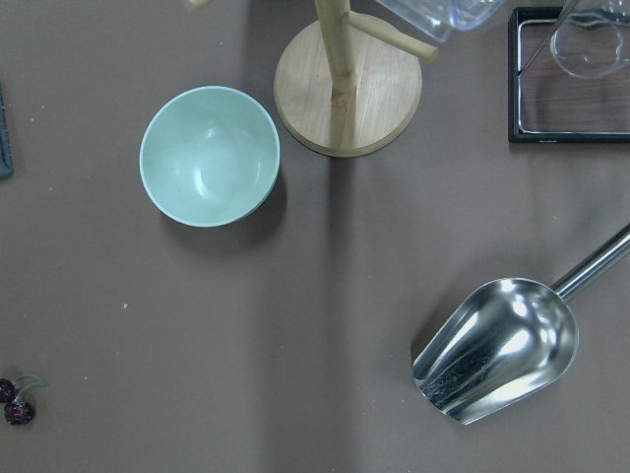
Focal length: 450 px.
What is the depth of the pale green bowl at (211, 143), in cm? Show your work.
Actual size ≈ 13.3 cm
Edges: (209, 86), (209, 226)
Apparent size = 226 - 86 = 140 px
Distance from the camera = focal length * actual size / apparent size = 450 * 13.3 / 140 = 42.8 cm
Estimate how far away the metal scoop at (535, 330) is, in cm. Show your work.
Actual size ≈ 9.0 cm
Edges: (509, 278), (559, 375)
Apparent size = sqrt((559 - 509)^2 + (375 - 278)^2) = 109 px
Distance from the camera = focal length * actual size / apparent size = 450 * 9.0 / 109 = 37.2 cm
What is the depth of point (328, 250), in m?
0.455
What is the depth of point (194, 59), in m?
0.497
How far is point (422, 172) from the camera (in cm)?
45.3
